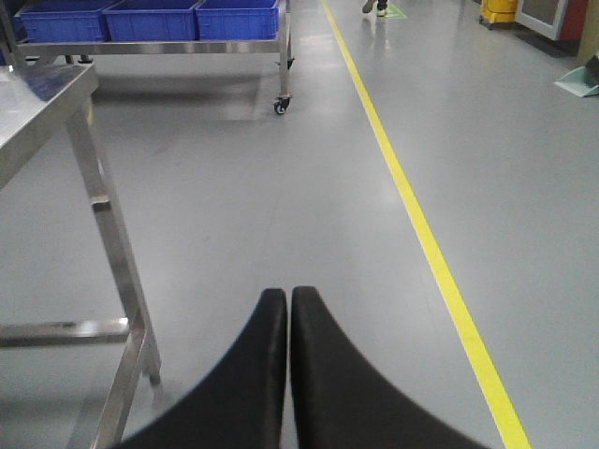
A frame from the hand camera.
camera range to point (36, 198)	191.0 centimeters
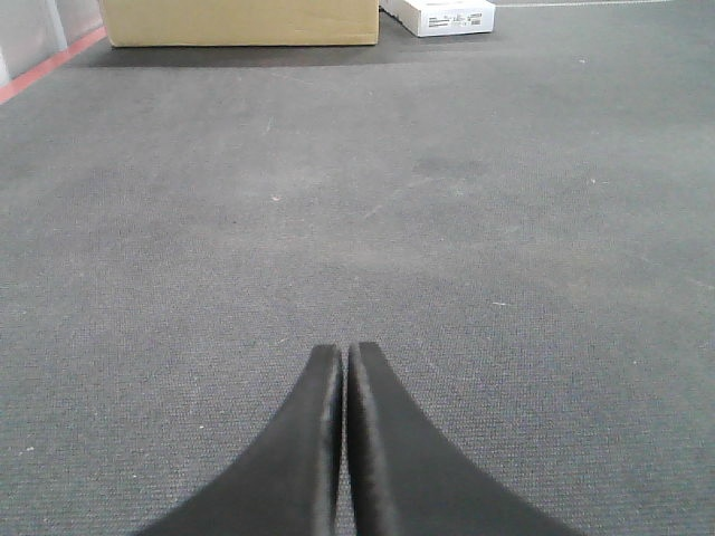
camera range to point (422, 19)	98.0 centimeters
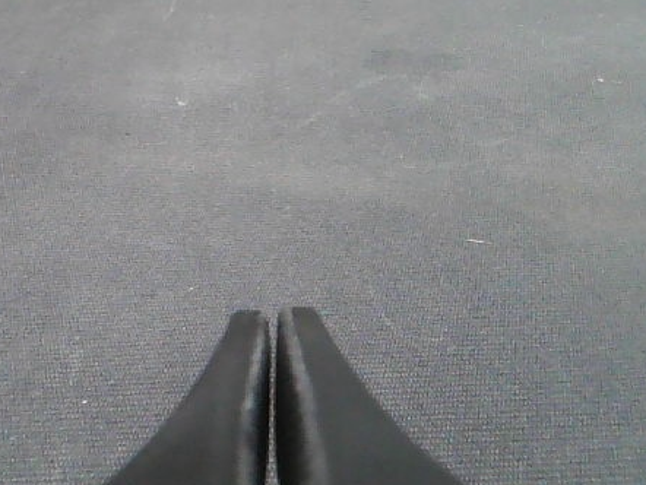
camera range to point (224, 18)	58.6 centimeters
